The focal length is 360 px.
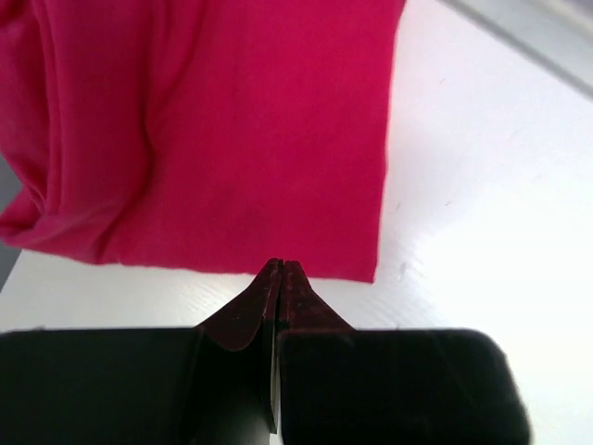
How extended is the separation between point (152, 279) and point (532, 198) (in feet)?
0.73

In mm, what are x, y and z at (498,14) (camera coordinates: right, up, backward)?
(105, 112, -189)

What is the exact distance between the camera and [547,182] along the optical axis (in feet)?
0.65

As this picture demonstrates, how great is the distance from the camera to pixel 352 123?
177mm

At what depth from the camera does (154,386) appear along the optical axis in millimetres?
31

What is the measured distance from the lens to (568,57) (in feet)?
0.62

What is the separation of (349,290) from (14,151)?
17.0 cm

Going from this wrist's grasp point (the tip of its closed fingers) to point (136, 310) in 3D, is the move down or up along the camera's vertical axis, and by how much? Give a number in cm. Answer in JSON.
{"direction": "down", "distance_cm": 3.4}

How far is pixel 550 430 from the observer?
0.704 ft

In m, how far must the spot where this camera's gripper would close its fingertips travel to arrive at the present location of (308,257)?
0.05

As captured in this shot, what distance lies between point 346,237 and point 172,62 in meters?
0.12

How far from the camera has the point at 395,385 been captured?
30mm

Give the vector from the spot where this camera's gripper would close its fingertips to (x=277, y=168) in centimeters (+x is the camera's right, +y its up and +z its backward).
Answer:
(-0.5, 4.6, -3.2)

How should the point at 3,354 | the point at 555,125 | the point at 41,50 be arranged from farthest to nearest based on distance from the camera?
the point at 555,125, the point at 41,50, the point at 3,354

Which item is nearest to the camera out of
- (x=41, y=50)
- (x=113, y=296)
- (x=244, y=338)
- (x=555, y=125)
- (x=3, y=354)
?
(x=3, y=354)

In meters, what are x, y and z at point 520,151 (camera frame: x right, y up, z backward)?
(0.121, 0.042, -0.197)

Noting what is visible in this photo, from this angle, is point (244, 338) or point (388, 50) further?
point (388, 50)

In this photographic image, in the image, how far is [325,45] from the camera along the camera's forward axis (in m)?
0.17

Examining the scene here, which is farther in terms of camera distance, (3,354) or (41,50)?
(41,50)

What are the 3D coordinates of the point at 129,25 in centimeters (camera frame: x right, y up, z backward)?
(-7.2, 8.6, -15.2)

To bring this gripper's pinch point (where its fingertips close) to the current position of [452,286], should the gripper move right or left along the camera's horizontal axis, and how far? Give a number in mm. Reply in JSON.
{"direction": "right", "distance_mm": 94}

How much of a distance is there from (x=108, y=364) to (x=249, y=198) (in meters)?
0.16

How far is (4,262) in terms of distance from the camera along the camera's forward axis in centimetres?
22.5

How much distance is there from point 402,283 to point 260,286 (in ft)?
0.40

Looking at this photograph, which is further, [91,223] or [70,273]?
[70,273]

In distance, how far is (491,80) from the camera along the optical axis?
0.633 feet

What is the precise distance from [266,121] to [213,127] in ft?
0.09
